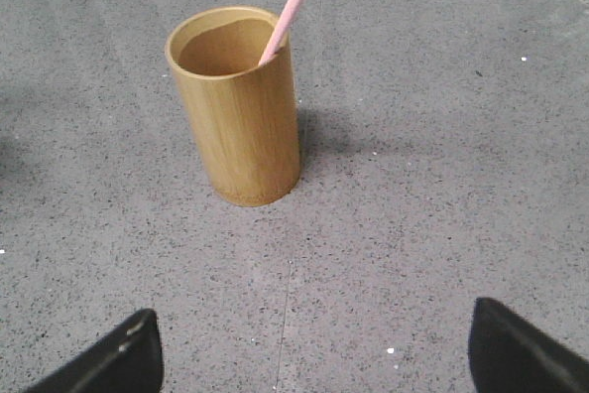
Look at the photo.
Question: How would the gripper need to translate, in its own coordinates, for its tips to touch the pink chopstick?
Answer: Left: 2.8 cm, up: 5.8 cm and forward: 22.0 cm

Question: Is the separation between the bamboo holder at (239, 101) and the tool tip below 39 cm? True or false?
Answer: True

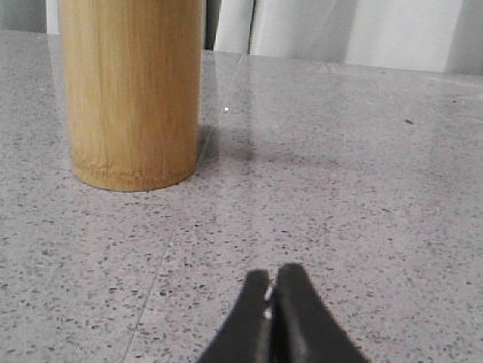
Question: How would the gripper need to translate, in its own coordinates, for its tips to touch the bamboo holder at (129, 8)?
Answer: Left: 7.8 cm, up: 3.9 cm and forward: 20.3 cm

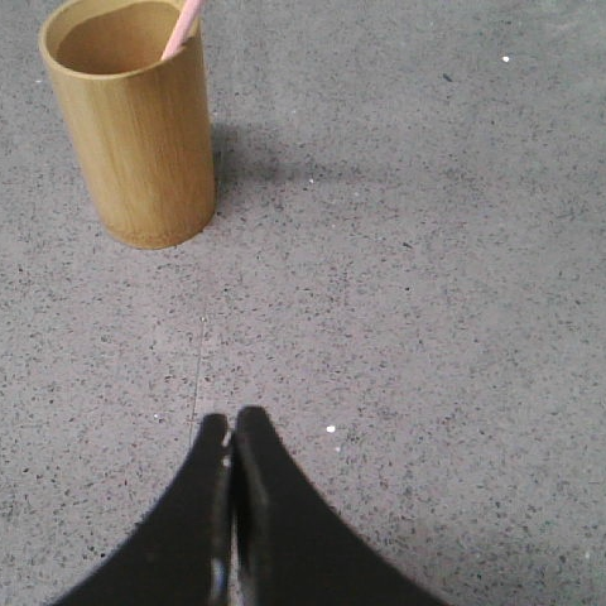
Question: How would the gripper need to translate, in its own coordinates, for its tips to touch the pink chopstick?
Answer: Left: 2.9 cm, up: 7.8 cm and forward: 22.1 cm

